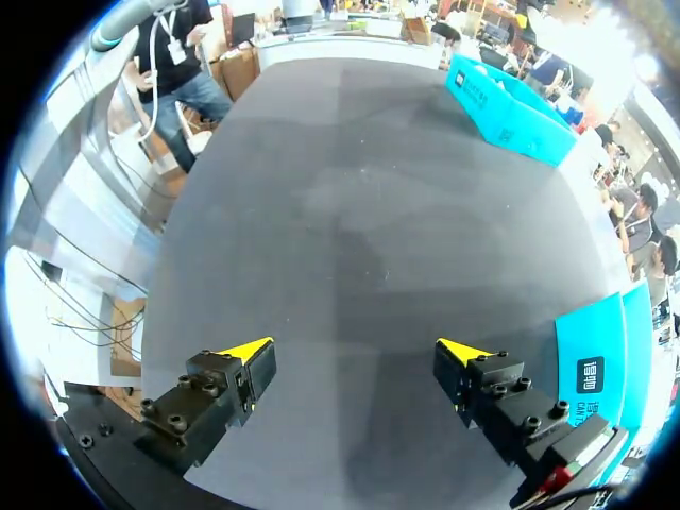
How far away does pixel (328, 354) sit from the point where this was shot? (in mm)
That's 228 millimetres.
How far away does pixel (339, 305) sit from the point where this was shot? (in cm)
25.0 centimetres, roughly.
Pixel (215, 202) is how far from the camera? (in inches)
I'd estimate 11.8 inches.
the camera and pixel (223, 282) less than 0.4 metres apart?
Yes
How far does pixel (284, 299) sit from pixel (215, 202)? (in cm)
I'd say 20.6 centimetres.
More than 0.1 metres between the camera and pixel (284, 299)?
Yes
